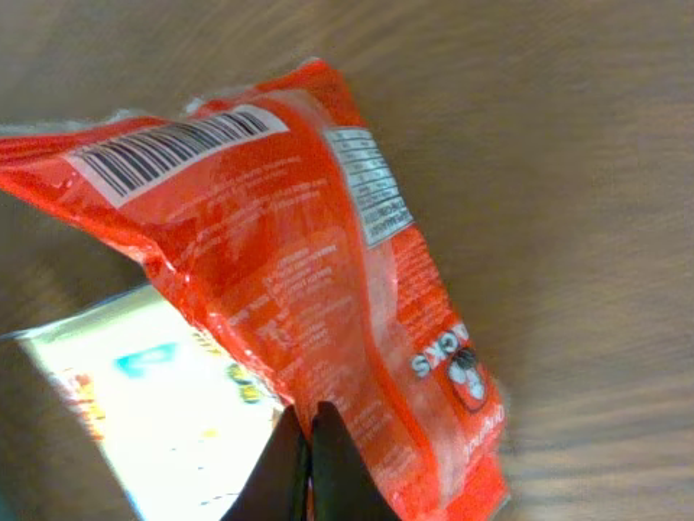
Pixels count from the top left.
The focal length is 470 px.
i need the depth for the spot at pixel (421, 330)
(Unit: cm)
13.2 cm

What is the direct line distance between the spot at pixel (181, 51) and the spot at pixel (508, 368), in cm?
17.0 cm

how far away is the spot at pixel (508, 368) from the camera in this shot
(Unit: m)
0.164 m

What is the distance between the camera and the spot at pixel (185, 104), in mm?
187 mm

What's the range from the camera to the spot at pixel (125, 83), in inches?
7.7 in

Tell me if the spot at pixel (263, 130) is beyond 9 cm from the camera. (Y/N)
Y

